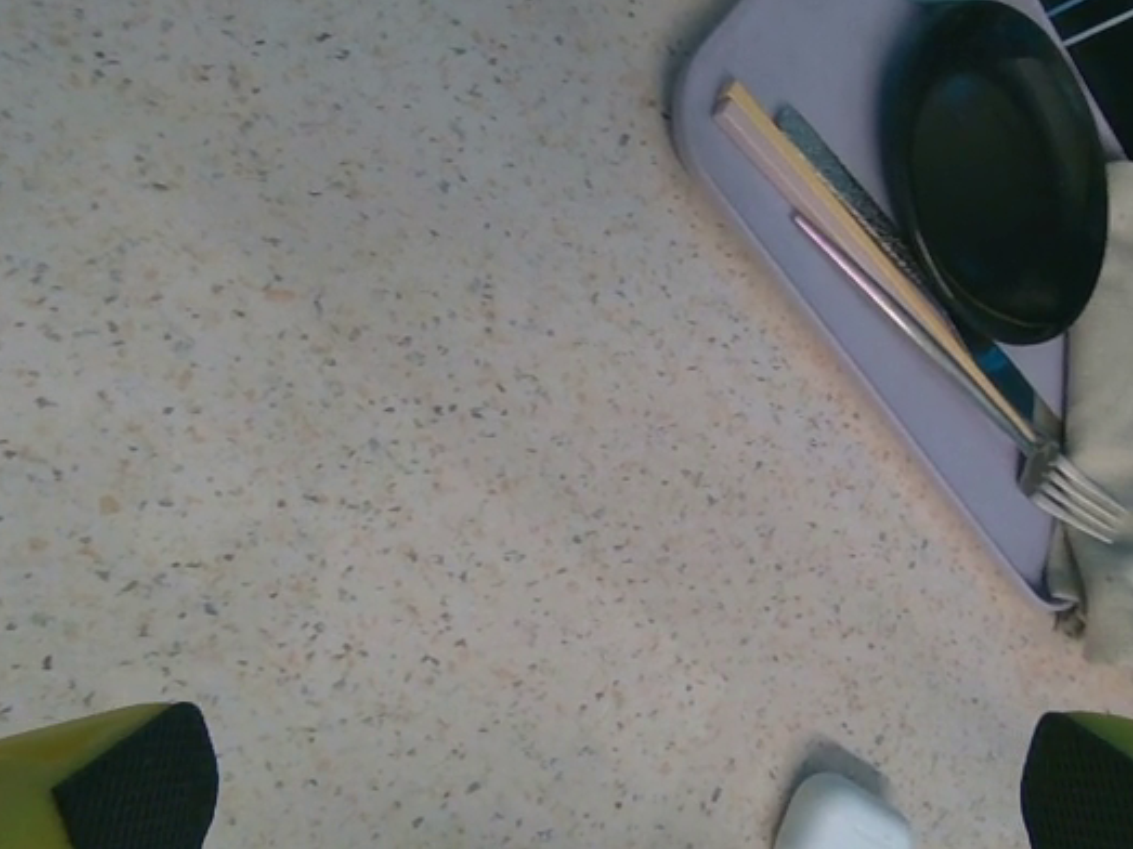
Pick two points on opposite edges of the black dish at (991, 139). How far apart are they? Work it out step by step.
Actual span ≈ 14.5 cm
Opposite edges: (995, 3), (995, 338)
Span in the image = 338 - 3 = 335 px
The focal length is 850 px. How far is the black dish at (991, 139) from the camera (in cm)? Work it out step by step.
Depth = focal length × actual span / span in the image = 850 × 14.5 / 335 = 36.8 cm
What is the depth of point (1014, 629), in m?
0.395
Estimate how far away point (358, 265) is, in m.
0.242
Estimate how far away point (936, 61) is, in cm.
34.3
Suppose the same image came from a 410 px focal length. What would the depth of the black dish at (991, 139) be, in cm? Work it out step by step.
Depth = focal length × actual span / span in the image = 410 × 14.5 / 335 = 17.7 cm
